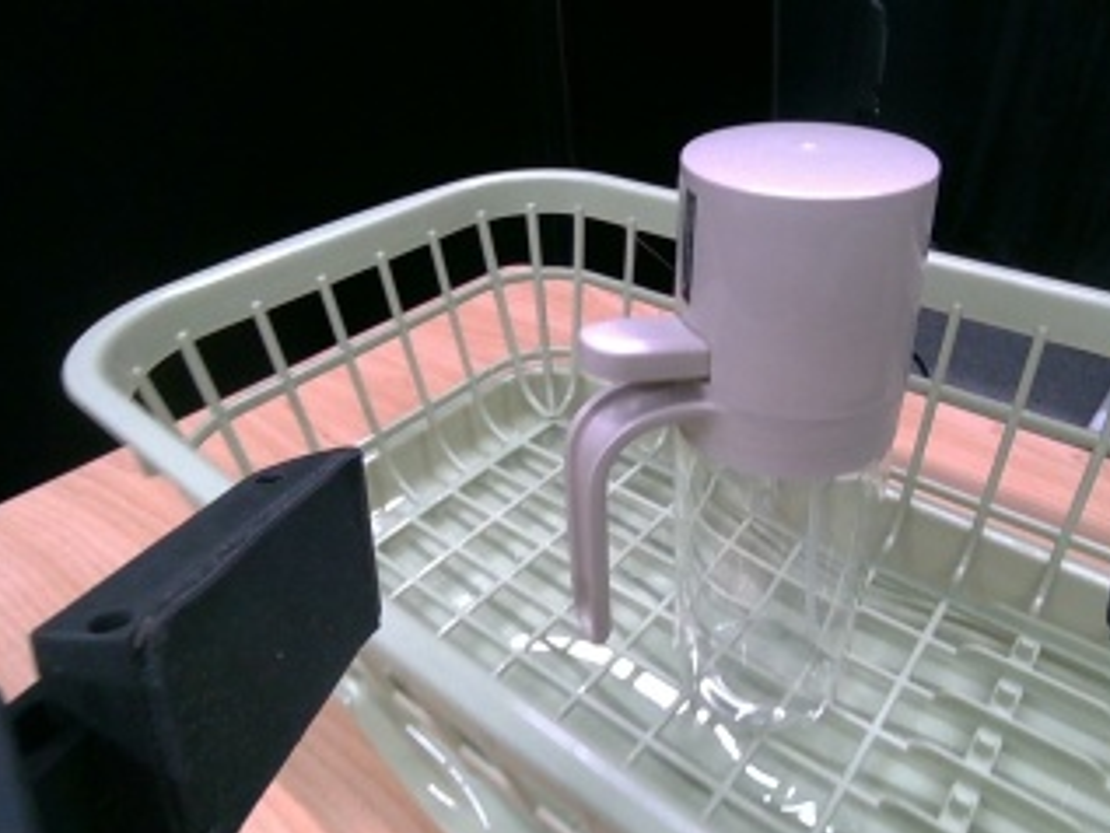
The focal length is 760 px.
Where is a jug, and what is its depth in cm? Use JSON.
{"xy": [768, 369], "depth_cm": 16.6}
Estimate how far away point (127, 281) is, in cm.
102.2
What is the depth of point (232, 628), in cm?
6.4
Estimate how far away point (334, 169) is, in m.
1.172
